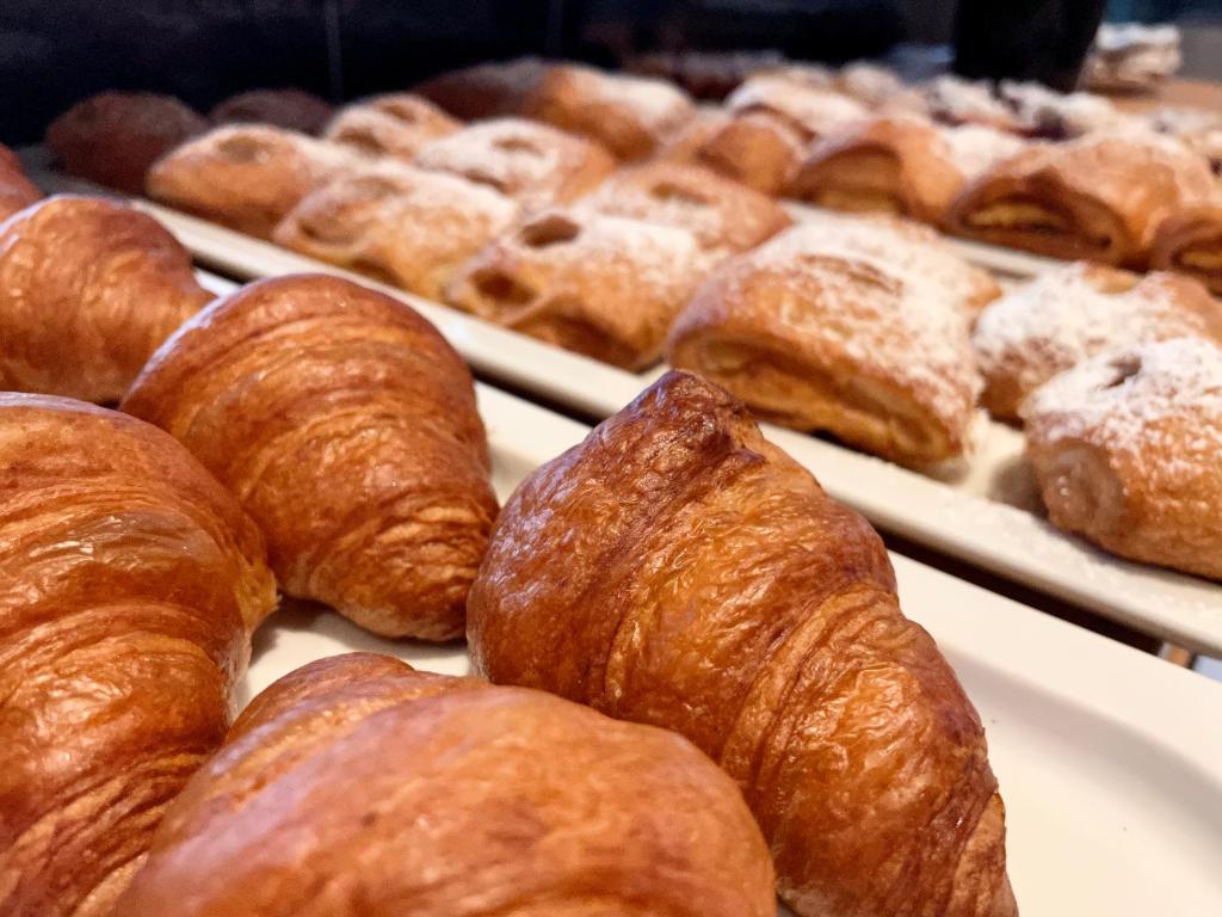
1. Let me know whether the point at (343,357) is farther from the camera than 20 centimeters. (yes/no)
Yes.
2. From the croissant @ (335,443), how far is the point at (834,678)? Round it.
Roughly 14 centimeters.
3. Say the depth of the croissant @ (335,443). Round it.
Roughly 34 centimeters.
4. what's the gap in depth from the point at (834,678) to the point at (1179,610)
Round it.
Roughly 8 centimeters.
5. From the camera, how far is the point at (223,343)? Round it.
Roughly 35 centimeters.
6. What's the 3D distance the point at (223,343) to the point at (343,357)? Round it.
Roughly 3 centimeters.
